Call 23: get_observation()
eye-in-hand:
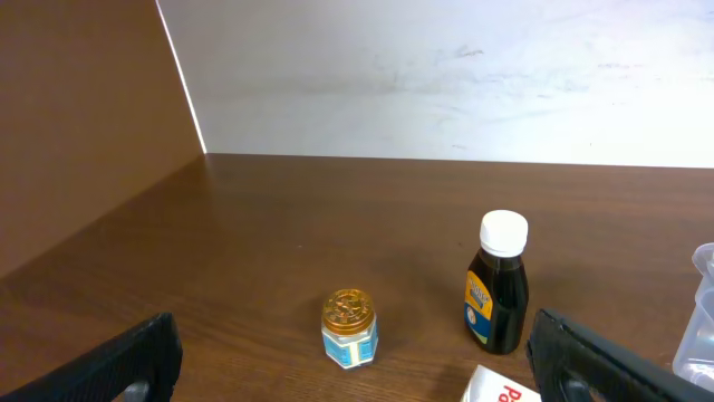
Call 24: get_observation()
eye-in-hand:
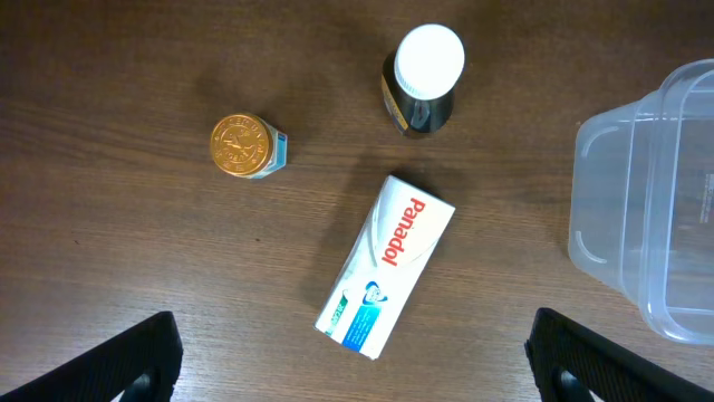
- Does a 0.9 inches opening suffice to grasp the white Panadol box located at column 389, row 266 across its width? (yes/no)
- no
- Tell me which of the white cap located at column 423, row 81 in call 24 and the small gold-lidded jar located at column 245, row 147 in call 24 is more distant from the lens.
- the small gold-lidded jar
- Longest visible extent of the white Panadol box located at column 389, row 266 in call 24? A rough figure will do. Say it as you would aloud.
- five inches
